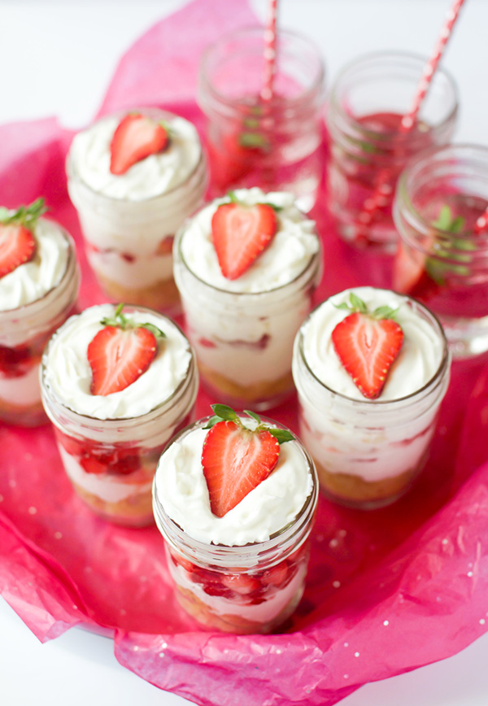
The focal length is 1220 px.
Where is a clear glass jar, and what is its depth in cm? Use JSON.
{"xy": [239, 568], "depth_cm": 52.5}
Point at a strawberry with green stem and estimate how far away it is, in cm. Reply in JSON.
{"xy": [237, 456], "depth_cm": 53.7}
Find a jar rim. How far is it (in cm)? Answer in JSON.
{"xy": [249, 546], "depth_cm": 51.4}
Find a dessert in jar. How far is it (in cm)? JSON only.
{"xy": [236, 520], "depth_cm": 52.3}
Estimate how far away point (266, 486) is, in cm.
53.1
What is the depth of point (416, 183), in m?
0.683
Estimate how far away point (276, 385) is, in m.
0.664
